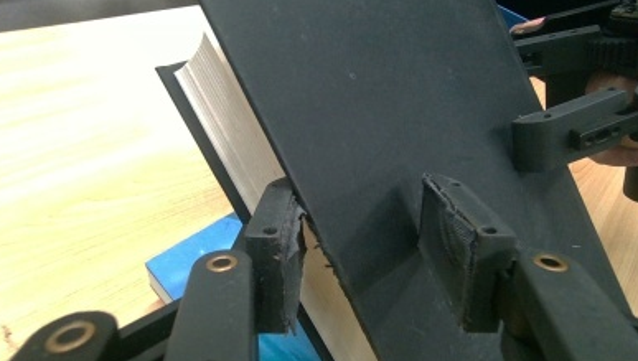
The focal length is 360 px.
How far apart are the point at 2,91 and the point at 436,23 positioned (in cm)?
34.5

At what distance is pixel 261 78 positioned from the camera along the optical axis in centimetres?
9.6

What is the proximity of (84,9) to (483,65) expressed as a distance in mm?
1844

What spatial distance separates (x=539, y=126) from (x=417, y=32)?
63mm

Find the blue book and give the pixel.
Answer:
(190,261)

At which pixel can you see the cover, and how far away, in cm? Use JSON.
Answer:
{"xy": [371, 84], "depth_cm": 12.5}

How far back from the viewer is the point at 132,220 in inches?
9.54

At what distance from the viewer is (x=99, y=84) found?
12.93 inches

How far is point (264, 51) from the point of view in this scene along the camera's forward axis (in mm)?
95

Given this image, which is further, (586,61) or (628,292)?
(628,292)

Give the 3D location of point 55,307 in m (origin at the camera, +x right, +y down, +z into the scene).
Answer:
(-0.145, 0.070, 0.197)

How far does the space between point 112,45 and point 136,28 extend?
0.043 metres

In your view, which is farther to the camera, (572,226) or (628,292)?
(628,292)

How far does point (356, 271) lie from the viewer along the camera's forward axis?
0.309ft

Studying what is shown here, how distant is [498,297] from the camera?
2.54 inches

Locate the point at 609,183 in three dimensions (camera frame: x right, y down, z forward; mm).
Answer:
(317, 4, 382)

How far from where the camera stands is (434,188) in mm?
88

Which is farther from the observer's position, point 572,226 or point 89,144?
point 89,144

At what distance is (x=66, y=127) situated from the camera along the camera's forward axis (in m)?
0.286
